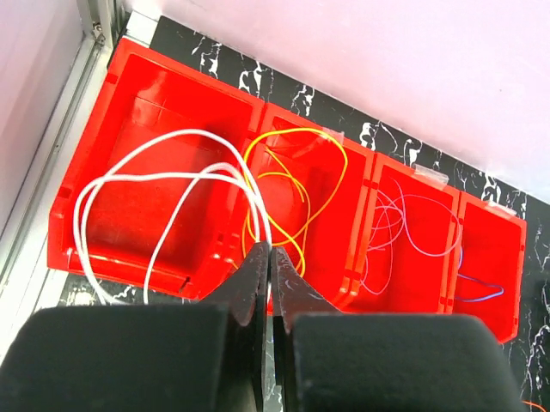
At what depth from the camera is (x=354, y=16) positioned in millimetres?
281

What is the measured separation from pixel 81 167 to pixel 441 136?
41.6 cm

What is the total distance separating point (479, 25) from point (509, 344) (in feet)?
1.507

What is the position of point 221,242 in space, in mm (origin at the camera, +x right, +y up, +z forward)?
(-43, -26, 261)

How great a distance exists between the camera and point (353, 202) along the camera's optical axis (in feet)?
1.054

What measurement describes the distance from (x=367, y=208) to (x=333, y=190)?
1.92 inches

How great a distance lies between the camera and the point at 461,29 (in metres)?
0.267

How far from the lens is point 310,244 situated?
358mm

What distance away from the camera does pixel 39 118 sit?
0.305 meters

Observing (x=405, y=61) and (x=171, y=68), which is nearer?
(x=171, y=68)

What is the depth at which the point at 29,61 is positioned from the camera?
0.249 m

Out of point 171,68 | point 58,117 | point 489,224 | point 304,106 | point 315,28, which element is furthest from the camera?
point 489,224

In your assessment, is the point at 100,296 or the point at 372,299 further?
the point at 372,299

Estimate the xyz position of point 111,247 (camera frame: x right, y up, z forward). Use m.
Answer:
(-0.146, -0.034, 0.295)

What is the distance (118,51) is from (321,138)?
0.178m

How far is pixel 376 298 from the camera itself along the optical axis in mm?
403

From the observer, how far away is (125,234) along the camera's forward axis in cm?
30.6
